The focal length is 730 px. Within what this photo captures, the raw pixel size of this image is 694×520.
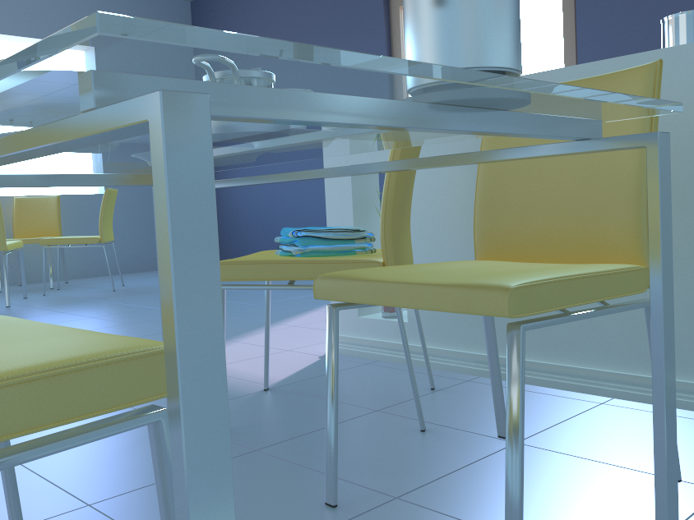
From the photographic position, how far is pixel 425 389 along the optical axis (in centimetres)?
191

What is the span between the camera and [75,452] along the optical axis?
1546mm

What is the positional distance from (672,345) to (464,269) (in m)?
0.37

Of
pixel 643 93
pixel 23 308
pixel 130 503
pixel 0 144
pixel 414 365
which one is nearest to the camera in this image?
pixel 0 144

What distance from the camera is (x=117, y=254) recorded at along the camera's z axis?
6.43 metres

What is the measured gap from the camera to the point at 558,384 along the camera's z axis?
1.84m

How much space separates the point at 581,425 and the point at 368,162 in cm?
107

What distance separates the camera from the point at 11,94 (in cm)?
53

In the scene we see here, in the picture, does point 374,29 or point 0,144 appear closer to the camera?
point 0,144

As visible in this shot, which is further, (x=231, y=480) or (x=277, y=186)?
(x=277, y=186)

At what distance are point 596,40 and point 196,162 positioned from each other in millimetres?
4037

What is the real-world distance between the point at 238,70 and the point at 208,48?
0.07 m

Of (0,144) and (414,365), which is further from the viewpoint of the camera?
(414,365)

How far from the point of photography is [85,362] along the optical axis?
0.55 meters

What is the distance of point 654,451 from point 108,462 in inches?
41.6

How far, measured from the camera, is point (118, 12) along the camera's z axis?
639 cm

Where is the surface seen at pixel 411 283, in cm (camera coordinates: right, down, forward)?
(9, 3, 101)

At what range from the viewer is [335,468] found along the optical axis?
3.87ft

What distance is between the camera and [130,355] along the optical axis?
57cm

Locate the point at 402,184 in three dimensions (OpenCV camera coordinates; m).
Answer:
(0.12, -0.16, 1.57)

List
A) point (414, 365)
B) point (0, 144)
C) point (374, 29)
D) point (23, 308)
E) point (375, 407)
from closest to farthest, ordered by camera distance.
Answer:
point (0, 144) < point (375, 407) < point (414, 365) < point (23, 308) < point (374, 29)

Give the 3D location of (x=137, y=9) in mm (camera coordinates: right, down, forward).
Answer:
(-1866, -2238, 6511)

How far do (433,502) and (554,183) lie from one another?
23.0 inches
